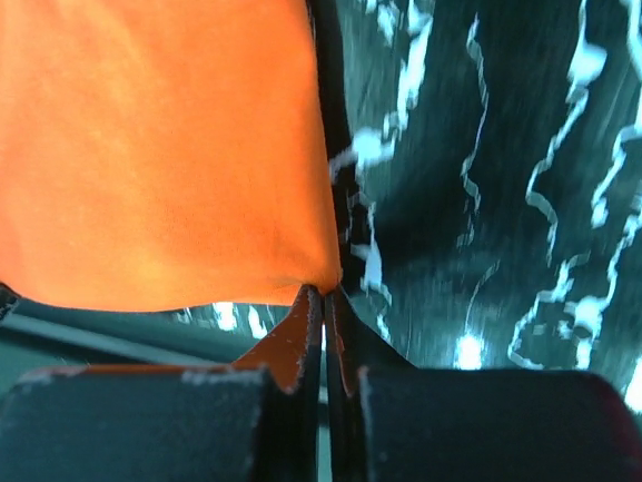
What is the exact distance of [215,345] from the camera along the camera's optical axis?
0.19 m

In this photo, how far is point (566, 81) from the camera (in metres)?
0.10

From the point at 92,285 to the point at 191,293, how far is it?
1.71 inches

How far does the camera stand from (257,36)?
0.374 feet

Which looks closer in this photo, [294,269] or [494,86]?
[494,86]

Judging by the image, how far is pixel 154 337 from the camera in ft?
0.66

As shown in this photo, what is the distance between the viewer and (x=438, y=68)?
109 mm

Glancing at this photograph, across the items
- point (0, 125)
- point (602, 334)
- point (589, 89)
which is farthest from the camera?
point (0, 125)

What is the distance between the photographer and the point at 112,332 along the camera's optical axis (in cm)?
21.3

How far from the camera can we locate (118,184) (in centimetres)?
14.4

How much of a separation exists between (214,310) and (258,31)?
0.11m

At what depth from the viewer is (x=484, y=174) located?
117 mm

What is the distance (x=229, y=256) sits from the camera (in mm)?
142

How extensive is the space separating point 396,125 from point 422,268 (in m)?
0.04

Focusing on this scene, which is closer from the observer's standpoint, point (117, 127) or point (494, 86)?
point (494, 86)

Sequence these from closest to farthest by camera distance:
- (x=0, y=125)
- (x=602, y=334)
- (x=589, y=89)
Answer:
(x=589, y=89) < (x=602, y=334) < (x=0, y=125)

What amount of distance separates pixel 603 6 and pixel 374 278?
9.3cm

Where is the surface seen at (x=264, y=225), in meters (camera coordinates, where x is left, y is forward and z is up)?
(0.017, 0.134, 0.005)

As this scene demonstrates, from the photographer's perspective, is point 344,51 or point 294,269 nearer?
point 344,51

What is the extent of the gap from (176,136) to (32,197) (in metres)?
0.07

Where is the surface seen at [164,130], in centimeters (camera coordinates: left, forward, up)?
(4.7, 13.2, 3.3)

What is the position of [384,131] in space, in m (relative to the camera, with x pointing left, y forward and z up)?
(-0.018, 0.121, 0.031)

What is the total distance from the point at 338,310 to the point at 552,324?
0.07 metres
